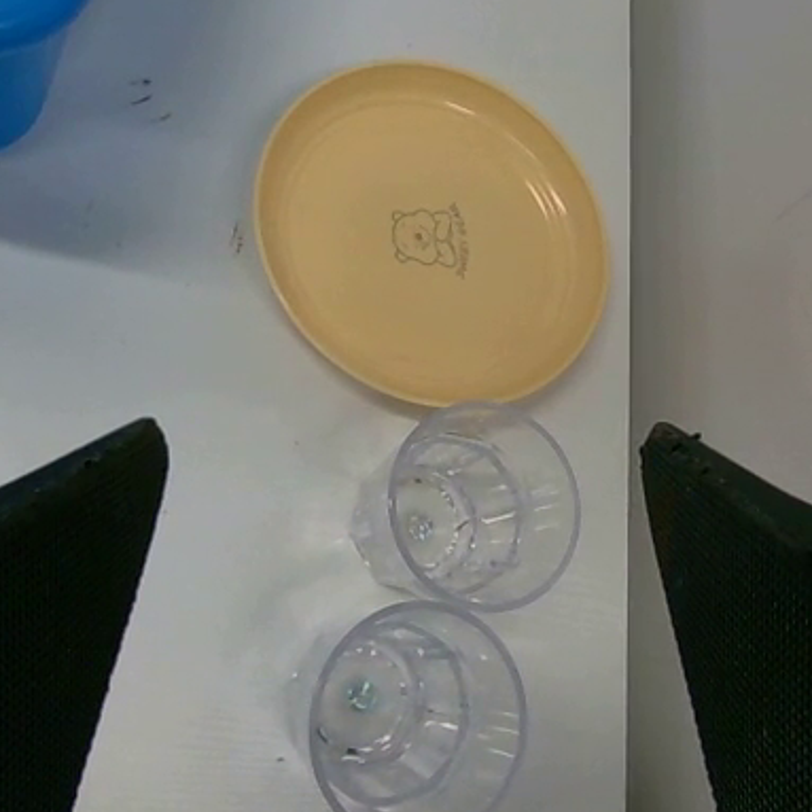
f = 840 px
(1) teleop check: sideways distance from claw to the tan-yellow plate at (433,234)?
Solution: 0.3 cm to the right
(2) tcp to the tan-yellow plate along the approach axis, how far
Solution: 25.6 cm
